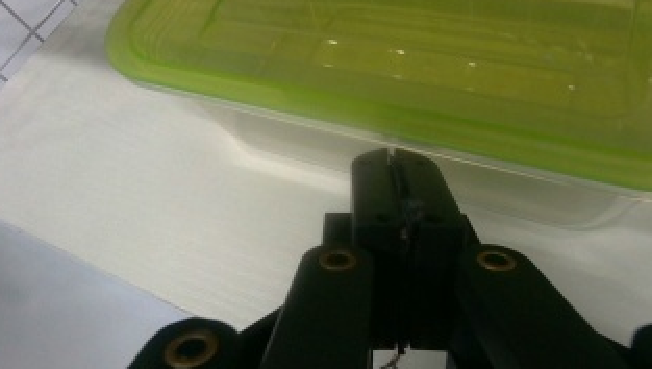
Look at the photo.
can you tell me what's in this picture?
a black robot gripper with its jaws closed is in front of a clear plastic container with a green lid, sitting on a white surface.

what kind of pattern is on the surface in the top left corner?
it has dark crossing lines that form a grid on a pale background.

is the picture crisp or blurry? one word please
blurry

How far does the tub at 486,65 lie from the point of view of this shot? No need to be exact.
15 centimeters

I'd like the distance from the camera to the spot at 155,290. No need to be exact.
14 centimeters

